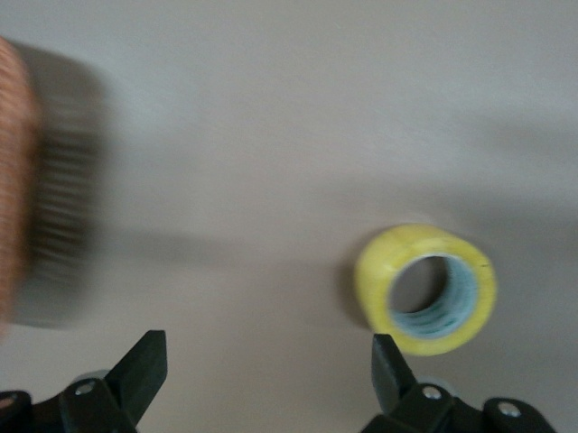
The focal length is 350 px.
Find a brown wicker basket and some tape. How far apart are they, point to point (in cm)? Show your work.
Brown wicker basket: pixel (19, 108), depth ≈ 23.2 cm
Tape: pixel (436, 329), depth ≈ 31.8 cm
Offset across the image ≈ 36.0 cm
Depth offset = 31.8 - 23.2 = 8.6 cm
Straight-line distance = √(offset across the image² + depth offset²) = √(36.0² + 8.6²) = 37.0 cm
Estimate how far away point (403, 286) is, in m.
0.342
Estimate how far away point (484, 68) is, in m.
0.303
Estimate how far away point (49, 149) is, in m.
0.294
